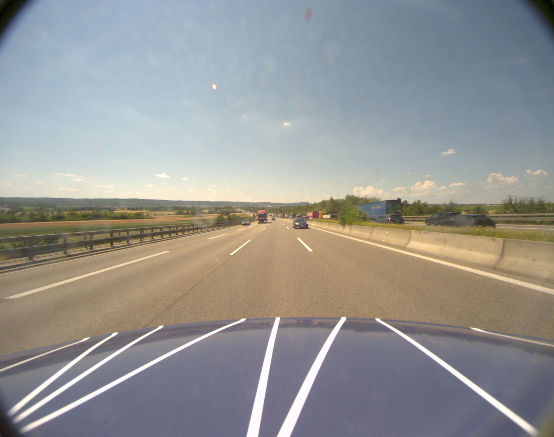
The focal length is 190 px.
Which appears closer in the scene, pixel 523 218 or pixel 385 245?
pixel 385 245

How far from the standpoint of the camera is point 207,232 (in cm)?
2610

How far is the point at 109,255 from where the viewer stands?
34.8ft

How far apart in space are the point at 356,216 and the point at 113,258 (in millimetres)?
16305

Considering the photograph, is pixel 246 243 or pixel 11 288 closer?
pixel 11 288

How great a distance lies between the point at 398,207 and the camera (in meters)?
31.4

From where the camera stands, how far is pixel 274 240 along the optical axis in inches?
578

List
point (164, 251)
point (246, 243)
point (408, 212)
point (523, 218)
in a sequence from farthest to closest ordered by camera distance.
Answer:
point (408, 212) > point (523, 218) > point (246, 243) > point (164, 251)

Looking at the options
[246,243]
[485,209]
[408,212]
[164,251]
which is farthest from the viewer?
[408,212]

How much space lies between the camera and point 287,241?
13.4 metres

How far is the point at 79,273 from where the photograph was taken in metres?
6.82

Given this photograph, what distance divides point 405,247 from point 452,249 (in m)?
2.19

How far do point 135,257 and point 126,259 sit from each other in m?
0.43

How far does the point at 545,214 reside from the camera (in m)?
19.1

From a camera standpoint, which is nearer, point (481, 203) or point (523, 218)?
point (523, 218)

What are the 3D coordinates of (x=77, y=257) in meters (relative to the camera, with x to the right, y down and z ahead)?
(-9.88, 1.83, 9.58)

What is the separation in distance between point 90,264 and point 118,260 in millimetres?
918

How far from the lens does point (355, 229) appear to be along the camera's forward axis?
47.5 ft

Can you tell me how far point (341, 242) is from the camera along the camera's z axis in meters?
11.9

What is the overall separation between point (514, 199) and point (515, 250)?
3109 cm

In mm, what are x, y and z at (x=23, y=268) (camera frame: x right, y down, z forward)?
(-9934, 1875, 7588)

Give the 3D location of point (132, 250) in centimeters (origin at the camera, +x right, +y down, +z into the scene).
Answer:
(-923, 186, 1230)

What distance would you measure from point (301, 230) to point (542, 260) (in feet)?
60.2
